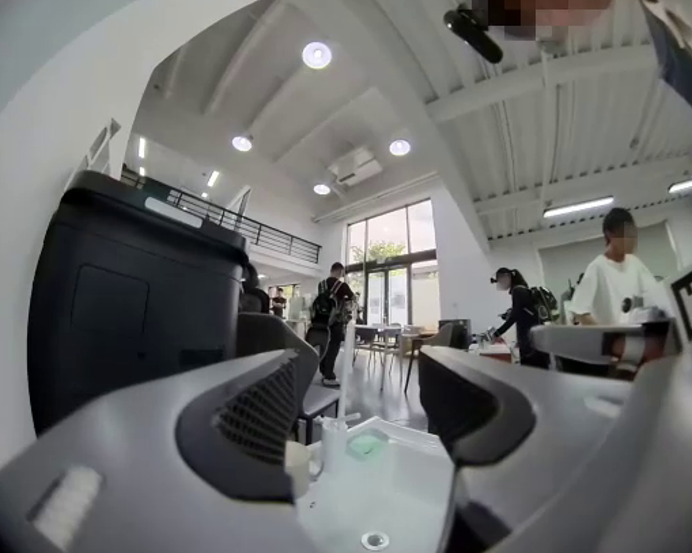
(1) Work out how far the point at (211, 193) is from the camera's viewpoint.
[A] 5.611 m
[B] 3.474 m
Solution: A
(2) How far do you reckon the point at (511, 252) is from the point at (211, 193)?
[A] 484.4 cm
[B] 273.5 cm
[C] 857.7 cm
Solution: C
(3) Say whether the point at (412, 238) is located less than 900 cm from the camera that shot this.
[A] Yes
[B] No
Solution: A
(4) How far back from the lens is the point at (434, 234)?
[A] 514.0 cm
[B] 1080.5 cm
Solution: A
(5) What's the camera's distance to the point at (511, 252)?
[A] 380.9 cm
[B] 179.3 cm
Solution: A
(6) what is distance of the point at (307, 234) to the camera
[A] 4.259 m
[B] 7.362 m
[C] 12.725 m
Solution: B
